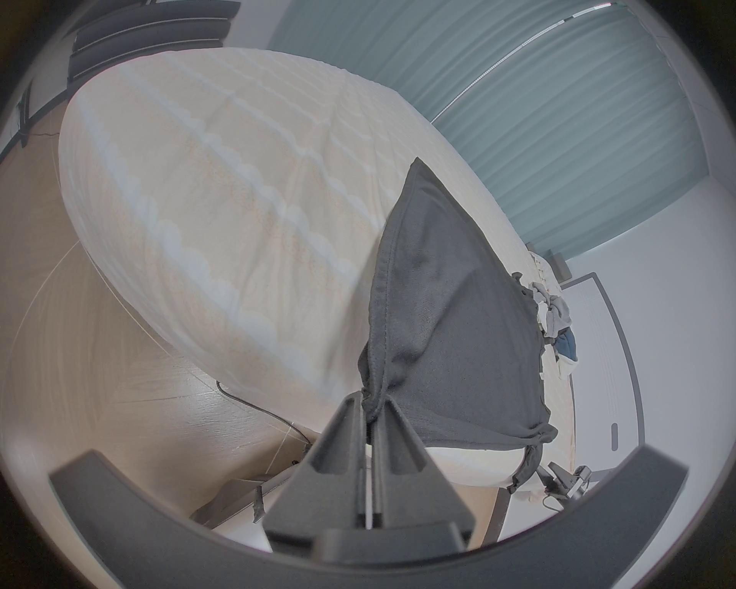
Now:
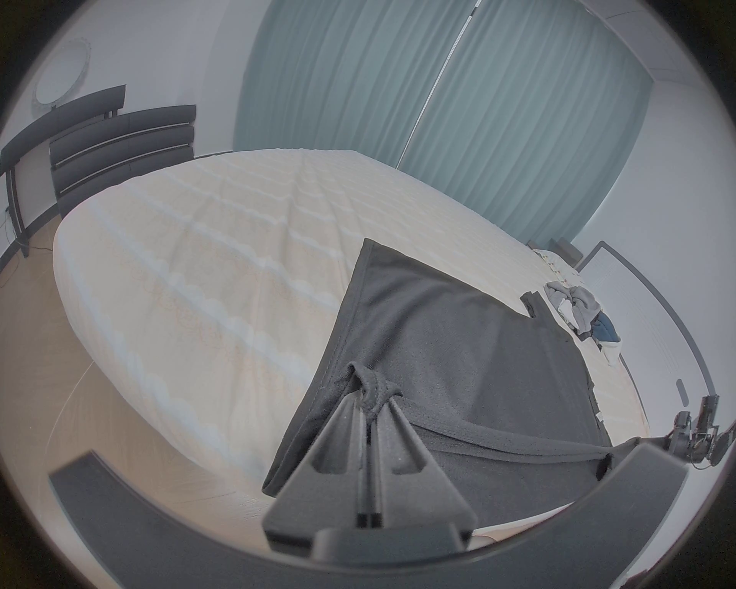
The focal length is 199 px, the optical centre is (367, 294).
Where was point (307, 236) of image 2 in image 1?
[345, 145]
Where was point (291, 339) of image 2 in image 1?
[322, 223]
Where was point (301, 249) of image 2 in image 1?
[339, 153]
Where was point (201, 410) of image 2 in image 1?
[217, 264]
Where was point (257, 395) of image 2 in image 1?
[282, 262]
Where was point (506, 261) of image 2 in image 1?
[505, 246]
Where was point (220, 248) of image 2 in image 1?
[261, 125]
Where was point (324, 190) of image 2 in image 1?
[364, 113]
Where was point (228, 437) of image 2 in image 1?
[241, 297]
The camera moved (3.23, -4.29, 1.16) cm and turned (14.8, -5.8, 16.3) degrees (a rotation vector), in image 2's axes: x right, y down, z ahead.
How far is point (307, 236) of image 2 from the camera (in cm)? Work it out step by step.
Match in image 1: (345, 145)
Lens distortion: too large to triangulate
Estimated depth ≈ 25.7 cm
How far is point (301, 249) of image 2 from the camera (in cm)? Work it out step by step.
Match in image 1: (339, 153)
Lens distortion: too large to triangulate
Estimated depth ≈ 23.4 cm
